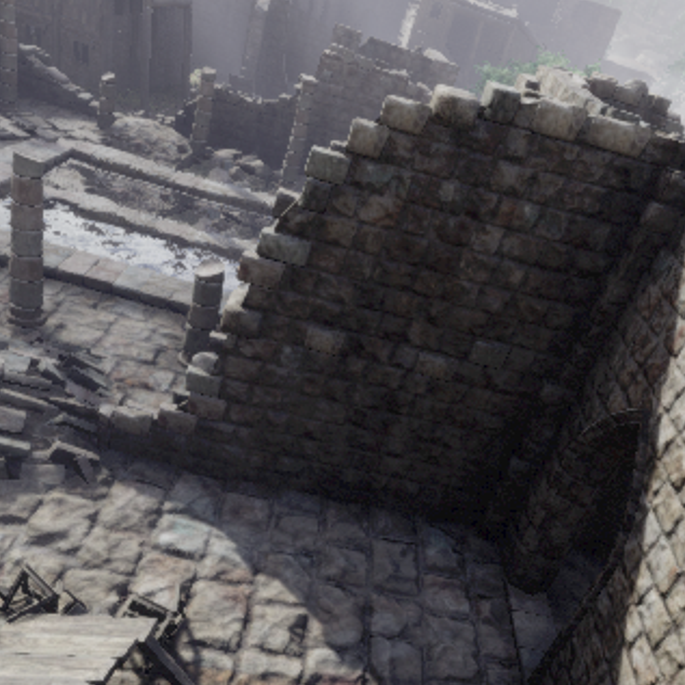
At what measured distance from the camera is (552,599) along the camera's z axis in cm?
1080

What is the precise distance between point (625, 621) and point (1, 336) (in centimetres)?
1133

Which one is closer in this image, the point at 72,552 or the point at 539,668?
the point at 539,668

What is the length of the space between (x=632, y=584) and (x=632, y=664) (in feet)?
2.79

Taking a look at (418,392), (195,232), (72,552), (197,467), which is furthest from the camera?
(195,232)

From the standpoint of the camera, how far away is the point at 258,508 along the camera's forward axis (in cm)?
1124

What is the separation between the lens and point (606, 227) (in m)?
9.35

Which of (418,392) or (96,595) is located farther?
(418,392)

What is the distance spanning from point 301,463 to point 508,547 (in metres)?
3.74

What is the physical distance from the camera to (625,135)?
878cm

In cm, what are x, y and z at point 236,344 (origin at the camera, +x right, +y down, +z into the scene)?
(-160, 8, 1064)

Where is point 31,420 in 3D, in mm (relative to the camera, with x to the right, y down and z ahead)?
(-4949, 1285, 11149)

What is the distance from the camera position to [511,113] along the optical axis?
882 cm

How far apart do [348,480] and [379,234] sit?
14.3ft

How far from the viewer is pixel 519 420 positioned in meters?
10.9

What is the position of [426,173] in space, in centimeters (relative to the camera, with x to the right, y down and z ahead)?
(112, -216, 930)

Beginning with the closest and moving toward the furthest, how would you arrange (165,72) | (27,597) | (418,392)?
(27,597) < (418,392) < (165,72)

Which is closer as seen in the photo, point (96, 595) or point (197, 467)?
point (96, 595)

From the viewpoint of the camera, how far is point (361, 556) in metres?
10.8

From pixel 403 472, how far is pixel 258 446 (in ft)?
8.12

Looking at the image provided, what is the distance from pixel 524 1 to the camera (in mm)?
70723

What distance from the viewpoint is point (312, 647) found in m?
9.06

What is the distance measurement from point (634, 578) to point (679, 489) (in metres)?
1.19
